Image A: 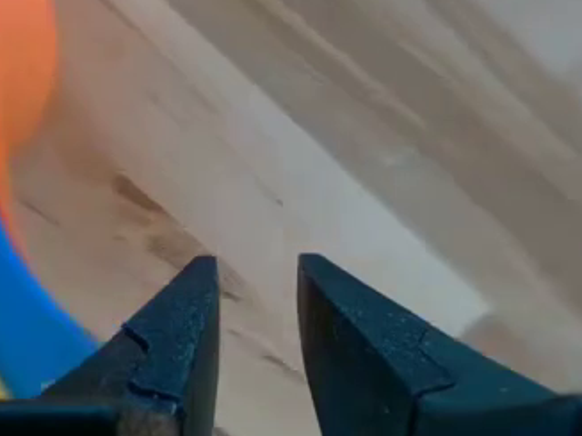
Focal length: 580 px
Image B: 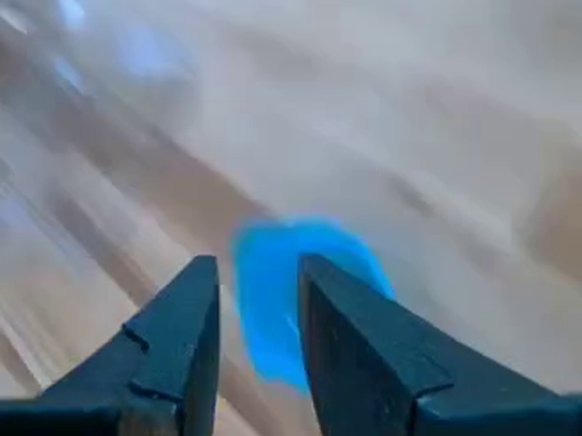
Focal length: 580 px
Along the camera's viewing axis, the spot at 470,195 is 23.7 centimeters out.
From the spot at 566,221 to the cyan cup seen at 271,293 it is 11.4 centimeters.
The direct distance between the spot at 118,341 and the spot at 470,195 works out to 19.2 centimeters.
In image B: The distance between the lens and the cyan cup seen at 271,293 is 24.8 centimeters.
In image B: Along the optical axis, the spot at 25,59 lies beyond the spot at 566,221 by 16.8 centimeters.
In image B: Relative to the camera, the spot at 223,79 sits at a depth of 30.1 centimeters.
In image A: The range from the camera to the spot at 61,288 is 17.4 centimeters.
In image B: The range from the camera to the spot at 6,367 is 36.4 centimeters.
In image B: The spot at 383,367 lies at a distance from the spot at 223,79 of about 25.3 centimeters.
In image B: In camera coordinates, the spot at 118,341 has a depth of 6.9 centimeters.
